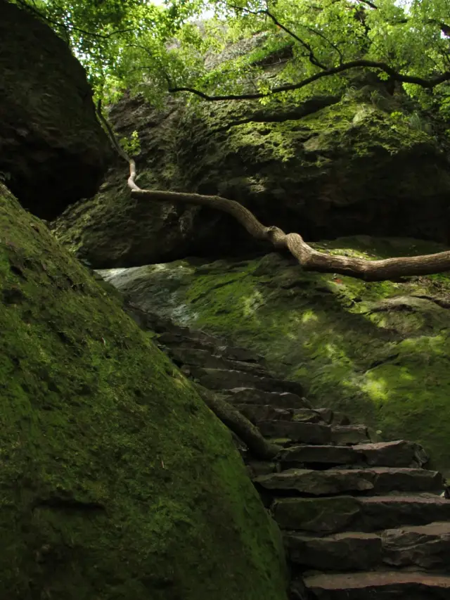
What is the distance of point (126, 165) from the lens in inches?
525

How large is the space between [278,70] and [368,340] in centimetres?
796

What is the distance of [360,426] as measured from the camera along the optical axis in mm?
5457

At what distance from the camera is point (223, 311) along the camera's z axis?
892cm

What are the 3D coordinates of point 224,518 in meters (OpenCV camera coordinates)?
(0.00, 1.16, 2.69)

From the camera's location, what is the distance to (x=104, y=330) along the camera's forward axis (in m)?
3.11

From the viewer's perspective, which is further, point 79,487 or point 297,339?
point 297,339

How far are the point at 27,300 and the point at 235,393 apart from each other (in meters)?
3.09

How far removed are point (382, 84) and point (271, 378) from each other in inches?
346

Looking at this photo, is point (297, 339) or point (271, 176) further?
point (271, 176)

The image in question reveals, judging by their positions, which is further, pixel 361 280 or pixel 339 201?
pixel 339 201

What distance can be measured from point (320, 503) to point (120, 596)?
209 cm

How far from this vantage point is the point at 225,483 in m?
2.91

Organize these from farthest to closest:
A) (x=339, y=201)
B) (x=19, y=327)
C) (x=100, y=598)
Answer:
(x=339, y=201)
(x=19, y=327)
(x=100, y=598)

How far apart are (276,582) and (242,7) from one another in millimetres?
10089

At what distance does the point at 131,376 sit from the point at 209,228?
7965 mm

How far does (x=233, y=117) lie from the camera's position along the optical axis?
36.2ft

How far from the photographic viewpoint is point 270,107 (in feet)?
36.3

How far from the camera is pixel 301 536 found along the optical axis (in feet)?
11.5

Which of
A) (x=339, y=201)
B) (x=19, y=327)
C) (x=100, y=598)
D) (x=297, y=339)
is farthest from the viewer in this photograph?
(x=339, y=201)

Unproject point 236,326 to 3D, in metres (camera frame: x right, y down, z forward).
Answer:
(0.19, 0.45, 8.45)

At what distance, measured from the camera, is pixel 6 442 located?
1.98 m

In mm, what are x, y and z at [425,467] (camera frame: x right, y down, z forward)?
(2025, 1694, 5113)
